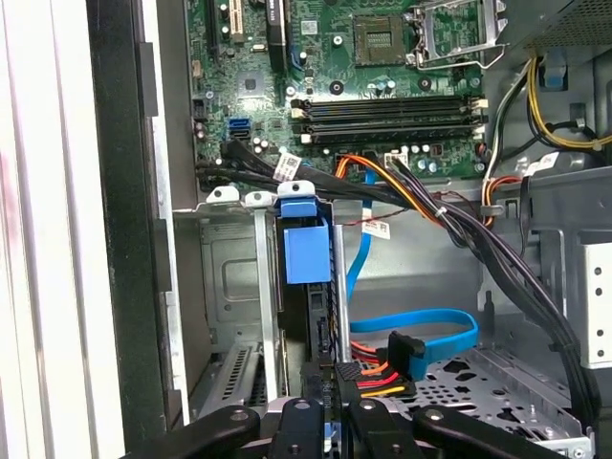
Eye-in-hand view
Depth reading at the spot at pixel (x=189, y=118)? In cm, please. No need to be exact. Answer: 30 centimeters
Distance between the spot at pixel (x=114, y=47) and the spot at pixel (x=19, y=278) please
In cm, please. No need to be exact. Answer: 27 centimeters
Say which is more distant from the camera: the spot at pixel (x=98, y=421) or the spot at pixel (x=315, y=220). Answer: The spot at pixel (x=98, y=421)
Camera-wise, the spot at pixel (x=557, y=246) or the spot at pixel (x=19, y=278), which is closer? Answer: The spot at pixel (x=557, y=246)
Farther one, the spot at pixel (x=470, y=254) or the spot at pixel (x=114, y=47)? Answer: The spot at pixel (x=470, y=254)
